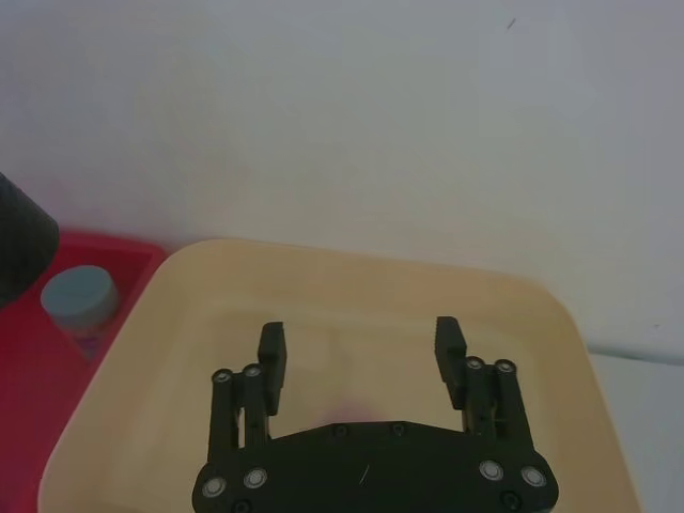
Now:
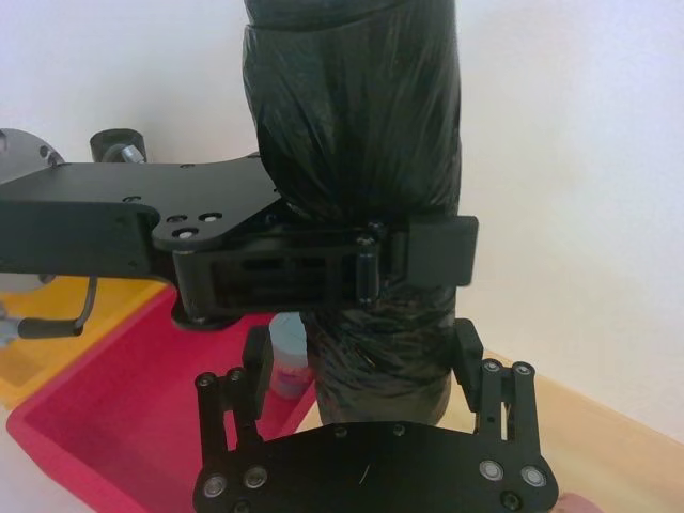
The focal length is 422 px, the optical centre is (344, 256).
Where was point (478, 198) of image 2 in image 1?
[210, 86]
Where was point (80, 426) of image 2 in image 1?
out of view
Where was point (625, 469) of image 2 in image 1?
[448, 311]
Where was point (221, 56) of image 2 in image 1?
out of view
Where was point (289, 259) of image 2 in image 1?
moved
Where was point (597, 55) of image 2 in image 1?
out of view
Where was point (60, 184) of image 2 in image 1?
out of view
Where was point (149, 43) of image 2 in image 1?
out of view
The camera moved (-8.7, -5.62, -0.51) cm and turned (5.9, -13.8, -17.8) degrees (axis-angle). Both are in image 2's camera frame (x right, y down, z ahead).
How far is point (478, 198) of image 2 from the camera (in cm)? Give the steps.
Same point in image 1: (210, 86)
Lens distortion: small
Without the rotation = (210, 86) rotated by (-5.9, 13.8, 17.8) degrees = (364, 123)
Parallax in x = 364 - 478 = -114 px
Pixels from centre = 364 - 344 = 20 px
Depth = (focal length * move right - pixels from centre * move ahead) / parallax = (422 * (-8.7) - 20 * (-0.51)) / (-114) = (-3671.4 - (-10.2)) / (-114) = -3661.2 / (-114) = 32.1 cm
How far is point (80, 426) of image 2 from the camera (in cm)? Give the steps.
Same point in image 1: out of view, so can't triangulate
Estimated depth: about 34.2 cm
